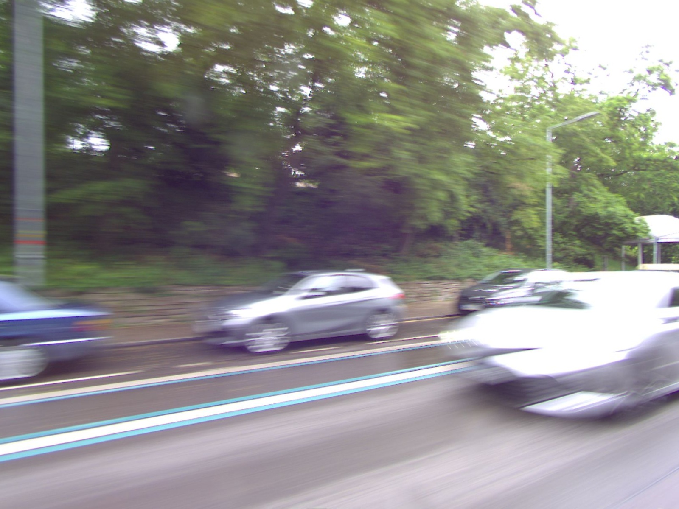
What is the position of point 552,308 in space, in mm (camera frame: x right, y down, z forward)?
(2704, 659, 5425)

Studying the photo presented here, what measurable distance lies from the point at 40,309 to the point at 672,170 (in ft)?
117

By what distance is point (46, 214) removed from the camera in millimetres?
12654

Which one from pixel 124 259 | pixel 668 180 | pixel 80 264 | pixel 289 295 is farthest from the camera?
pixel 668 180

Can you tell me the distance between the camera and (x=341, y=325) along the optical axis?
27.7ft

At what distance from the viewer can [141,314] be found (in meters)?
9.82

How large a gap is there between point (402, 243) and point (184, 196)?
9831 mm

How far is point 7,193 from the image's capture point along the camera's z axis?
41.4ft

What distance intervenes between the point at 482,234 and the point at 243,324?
22.1 m

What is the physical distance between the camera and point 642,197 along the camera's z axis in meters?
30.4

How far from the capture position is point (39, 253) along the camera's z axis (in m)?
10.1

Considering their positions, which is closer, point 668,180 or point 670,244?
point 668,180

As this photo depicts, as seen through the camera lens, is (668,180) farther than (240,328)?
Yes

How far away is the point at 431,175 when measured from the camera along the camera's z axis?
10.1 meters

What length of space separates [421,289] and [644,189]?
93.9ft

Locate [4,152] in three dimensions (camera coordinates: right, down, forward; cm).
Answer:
(-1026, -300, 1240)

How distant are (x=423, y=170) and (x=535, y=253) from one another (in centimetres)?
1891

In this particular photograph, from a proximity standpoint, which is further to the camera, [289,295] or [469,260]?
[469,260]

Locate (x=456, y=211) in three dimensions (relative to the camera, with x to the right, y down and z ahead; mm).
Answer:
(5530, -1954, 20067)

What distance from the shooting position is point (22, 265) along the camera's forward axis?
930cm

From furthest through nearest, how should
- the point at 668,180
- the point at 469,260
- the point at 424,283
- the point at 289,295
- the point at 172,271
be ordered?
the point at 668,180 > the point at 469,260 > the point at 424,283 > the point at 172,271 > the point at 289,295

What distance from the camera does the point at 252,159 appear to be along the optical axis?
914 centimetres

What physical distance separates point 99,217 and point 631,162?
112 ft
